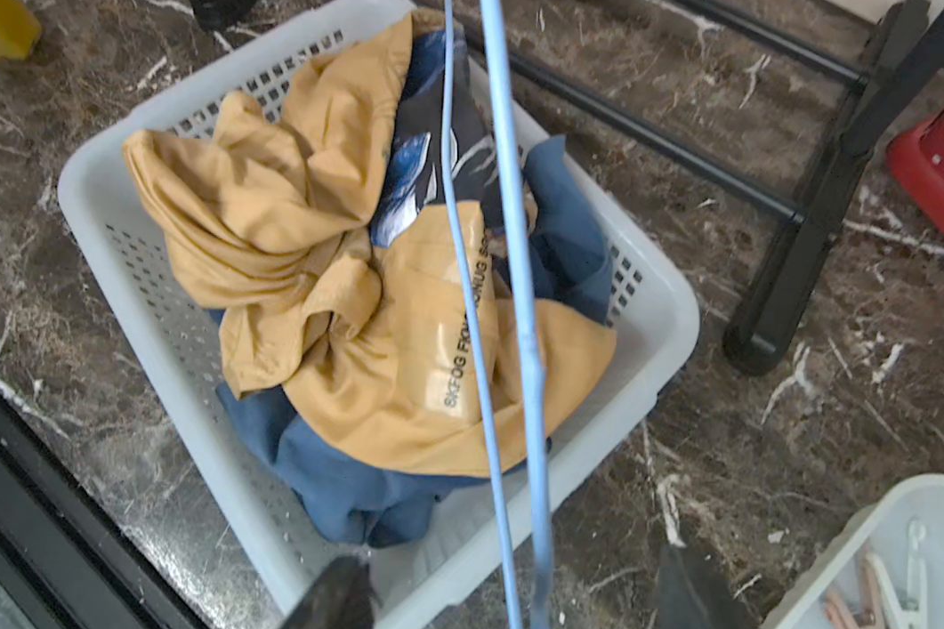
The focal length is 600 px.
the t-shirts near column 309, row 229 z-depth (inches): 11.9
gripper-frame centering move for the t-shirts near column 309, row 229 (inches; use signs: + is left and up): [4.2, -1.7]
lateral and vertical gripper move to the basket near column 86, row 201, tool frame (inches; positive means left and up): [10.6, -2.2]
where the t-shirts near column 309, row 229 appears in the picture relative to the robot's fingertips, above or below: above
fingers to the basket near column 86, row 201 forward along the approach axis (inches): 10.9
